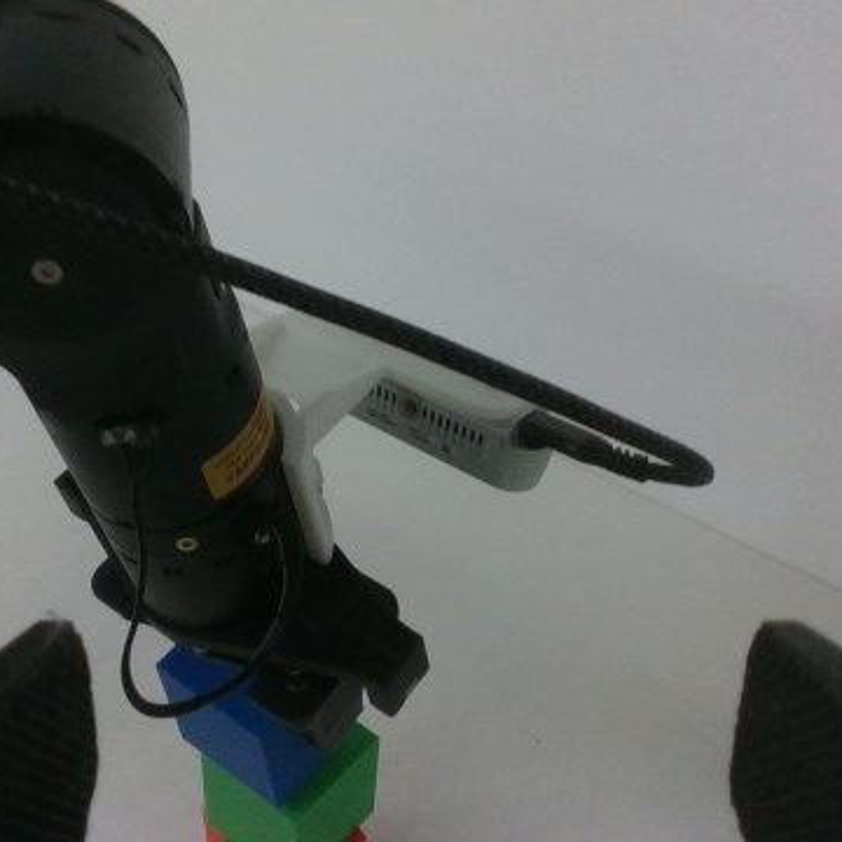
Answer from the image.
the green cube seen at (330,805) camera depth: 15.8 inches
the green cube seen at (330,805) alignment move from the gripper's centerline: 0.7 inches left / 8.1 inches down
